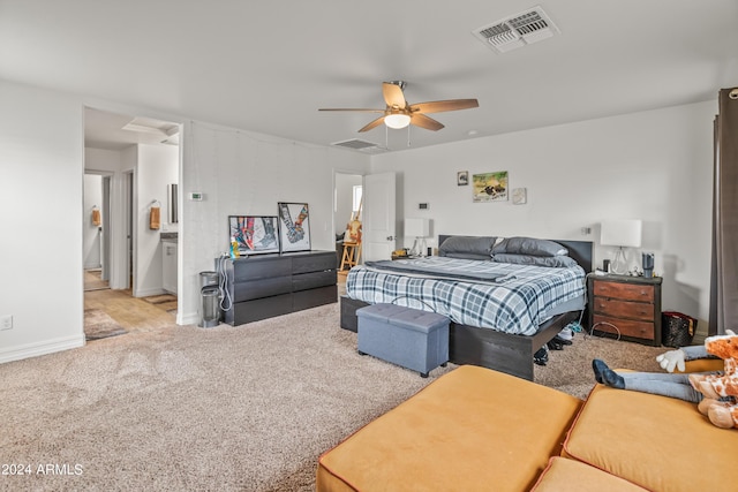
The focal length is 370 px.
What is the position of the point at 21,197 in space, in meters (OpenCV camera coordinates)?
(-3.14, -0.44, 3.33)

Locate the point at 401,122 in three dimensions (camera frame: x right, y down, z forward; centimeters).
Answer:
(29, -109, 326)

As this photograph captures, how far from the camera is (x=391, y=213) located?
21.0 feet

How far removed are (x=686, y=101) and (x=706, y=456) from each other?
13.4ft

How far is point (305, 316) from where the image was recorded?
15.8 feet

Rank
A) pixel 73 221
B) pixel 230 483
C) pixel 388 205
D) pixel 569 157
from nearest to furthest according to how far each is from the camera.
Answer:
pixel 230 483 → pixel 73 221 → pixel 569 157 → pixel 388 205

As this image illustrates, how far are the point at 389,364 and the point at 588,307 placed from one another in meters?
2.46

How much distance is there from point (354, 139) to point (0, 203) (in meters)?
4.04

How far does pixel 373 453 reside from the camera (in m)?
1.29

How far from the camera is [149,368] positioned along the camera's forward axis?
3117 millimetres

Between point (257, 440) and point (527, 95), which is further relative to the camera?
point (527, 95)

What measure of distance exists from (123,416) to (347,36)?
9.39 feet

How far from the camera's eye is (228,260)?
4508 mm

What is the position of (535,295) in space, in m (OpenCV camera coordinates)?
(1.39, 0.41, 3.08)

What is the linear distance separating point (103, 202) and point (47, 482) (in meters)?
6.76

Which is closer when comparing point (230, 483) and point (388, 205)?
point (230, 483)

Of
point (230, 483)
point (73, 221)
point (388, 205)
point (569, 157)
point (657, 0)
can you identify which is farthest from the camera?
point (388, 205)

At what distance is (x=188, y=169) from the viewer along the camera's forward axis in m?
4.51

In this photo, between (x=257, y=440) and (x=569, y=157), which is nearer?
(x=257, y=440)

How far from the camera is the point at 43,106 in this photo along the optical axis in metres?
3.42

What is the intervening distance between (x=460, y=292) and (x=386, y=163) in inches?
161

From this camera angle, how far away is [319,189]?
606 centimetres

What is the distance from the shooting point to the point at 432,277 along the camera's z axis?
3574 millimetres
